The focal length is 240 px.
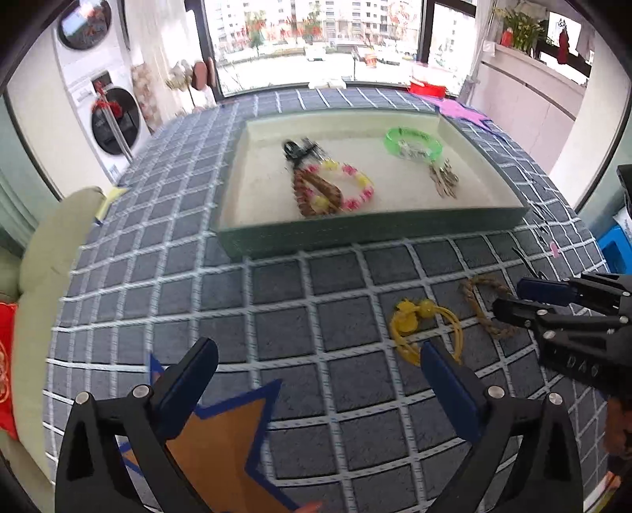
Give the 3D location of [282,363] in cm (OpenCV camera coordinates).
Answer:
(-2.3, 5.8, 14.3)

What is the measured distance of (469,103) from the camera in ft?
4.861

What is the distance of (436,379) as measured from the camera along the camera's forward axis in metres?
0.086

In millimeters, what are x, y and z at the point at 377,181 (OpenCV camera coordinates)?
(59, -88, 228)

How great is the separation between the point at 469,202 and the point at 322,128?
8.06 inches

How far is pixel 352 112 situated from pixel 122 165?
1.550 metres

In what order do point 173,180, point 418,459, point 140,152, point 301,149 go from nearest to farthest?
point 418,459
point 301,149
point 173,180
point 140,152

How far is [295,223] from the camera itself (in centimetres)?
15.9

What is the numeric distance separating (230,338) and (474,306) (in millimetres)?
178

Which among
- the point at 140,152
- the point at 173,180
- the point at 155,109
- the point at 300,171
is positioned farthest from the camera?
the point at 155,109

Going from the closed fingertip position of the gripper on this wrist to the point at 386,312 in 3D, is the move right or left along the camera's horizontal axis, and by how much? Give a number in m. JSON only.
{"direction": "right", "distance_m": 0.046}

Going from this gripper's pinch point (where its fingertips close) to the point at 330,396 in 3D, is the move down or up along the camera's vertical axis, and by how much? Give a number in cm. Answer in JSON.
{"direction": "down", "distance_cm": 4.1}

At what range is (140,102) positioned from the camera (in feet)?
3.486

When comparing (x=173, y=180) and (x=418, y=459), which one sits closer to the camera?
(x=418, y=459)

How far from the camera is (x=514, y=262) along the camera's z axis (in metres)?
0.175

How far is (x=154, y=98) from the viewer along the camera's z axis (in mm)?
1137

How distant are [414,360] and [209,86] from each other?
1964 mm

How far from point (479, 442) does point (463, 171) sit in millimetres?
298

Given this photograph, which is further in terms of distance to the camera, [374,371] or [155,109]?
[155,109]

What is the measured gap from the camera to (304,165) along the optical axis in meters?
0.245

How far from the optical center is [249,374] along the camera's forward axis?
0.457ft

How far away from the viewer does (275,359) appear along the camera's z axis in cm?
14.4

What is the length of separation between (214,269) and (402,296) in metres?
0.145

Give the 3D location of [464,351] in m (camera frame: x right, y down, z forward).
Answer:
(0.101, 0.056, 0.139)

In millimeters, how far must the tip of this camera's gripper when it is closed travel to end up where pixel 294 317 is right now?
33

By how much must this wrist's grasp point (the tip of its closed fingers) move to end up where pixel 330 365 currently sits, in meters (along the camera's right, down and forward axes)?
(0.007, 0.024, 0.011)

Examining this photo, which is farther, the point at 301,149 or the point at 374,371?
the point at 301,149
